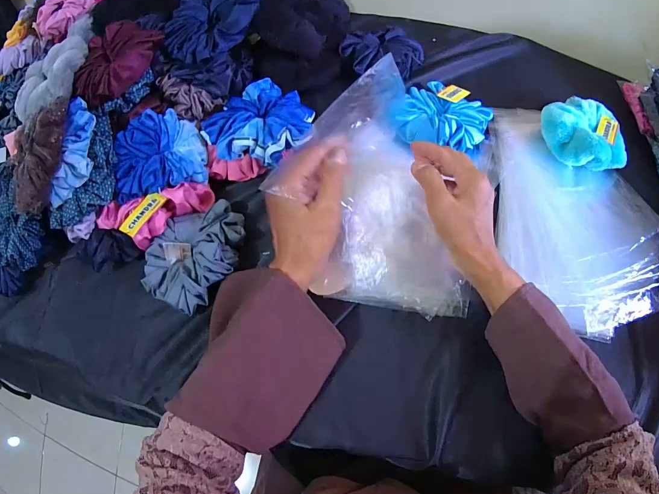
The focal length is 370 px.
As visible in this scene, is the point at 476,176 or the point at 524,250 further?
the point at 524,250

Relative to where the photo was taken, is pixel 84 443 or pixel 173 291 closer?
pixel 173 291

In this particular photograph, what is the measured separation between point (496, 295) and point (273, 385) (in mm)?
217

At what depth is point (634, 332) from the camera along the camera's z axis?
331mm

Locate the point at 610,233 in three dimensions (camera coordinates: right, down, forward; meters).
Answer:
(0.339, -0.027, 0.356)

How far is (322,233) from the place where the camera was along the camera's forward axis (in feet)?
1.07

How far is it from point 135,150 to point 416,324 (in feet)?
1.23

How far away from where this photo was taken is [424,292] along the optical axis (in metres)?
0.37

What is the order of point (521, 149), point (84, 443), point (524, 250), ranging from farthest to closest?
point (84, 443) → point (521, 149) → point (524, 250)

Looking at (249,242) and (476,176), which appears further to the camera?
(249,242)

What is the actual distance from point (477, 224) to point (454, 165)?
0.217 ft

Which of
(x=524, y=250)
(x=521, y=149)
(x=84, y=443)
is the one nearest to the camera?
(x=524, y=250)

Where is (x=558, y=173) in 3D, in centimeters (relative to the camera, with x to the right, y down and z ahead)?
(30.1, -10.6, 41.9)

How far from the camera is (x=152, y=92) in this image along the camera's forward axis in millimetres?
418

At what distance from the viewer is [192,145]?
0.42 meters

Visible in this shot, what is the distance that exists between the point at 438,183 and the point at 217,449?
31.5 cm

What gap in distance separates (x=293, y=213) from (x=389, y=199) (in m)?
0.13

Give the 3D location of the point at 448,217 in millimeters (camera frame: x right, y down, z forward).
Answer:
(106, -28, 320)

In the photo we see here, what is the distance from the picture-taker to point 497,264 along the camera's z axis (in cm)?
30.6

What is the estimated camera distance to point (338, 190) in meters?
0.33

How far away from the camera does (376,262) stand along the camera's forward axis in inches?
15.05

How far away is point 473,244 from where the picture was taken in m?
0.31

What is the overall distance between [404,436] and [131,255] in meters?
0.37
